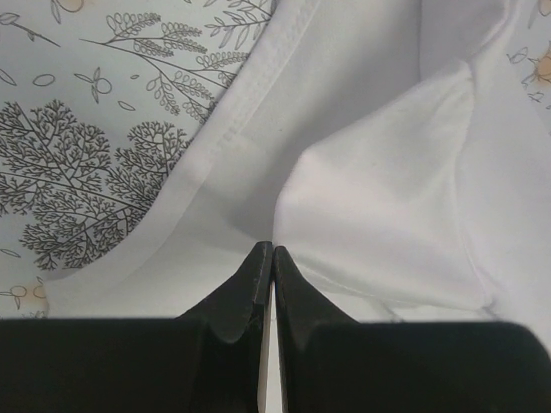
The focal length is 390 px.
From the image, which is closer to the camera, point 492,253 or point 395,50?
point 395,50

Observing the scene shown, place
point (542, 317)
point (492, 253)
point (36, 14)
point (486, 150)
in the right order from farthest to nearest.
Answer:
1. point (542, 317)
2. point (492, 253)
3. point (486, 150)
4. point (36, 14)

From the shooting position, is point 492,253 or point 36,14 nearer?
point 36,14

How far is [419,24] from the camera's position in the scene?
0.180m

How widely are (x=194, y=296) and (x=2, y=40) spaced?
5.31 inches

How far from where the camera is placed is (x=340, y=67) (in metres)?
0.176

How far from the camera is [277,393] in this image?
0.055 meters

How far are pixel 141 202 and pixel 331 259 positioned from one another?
0.328 ft

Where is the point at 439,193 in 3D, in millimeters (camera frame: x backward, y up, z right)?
(-216, 7, 91)

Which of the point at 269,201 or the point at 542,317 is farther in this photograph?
the point at 542,317

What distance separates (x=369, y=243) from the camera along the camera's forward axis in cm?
21.2

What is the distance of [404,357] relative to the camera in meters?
0.031

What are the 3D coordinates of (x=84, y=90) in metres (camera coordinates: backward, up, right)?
(-0.147, 0.044, -0.072)

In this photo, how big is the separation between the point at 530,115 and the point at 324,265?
147 mm

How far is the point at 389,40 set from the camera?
178 mm

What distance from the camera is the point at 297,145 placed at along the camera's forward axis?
185 millimetres

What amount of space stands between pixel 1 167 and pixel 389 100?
0.559 ft

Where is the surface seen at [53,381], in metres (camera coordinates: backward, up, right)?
(-0.030, -0.014, -0.017)

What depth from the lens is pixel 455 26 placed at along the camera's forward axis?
0.584ft

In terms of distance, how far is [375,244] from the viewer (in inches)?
8.38

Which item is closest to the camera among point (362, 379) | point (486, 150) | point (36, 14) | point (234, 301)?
point (362, 379)

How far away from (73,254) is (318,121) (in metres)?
0.126

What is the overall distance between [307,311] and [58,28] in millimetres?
131
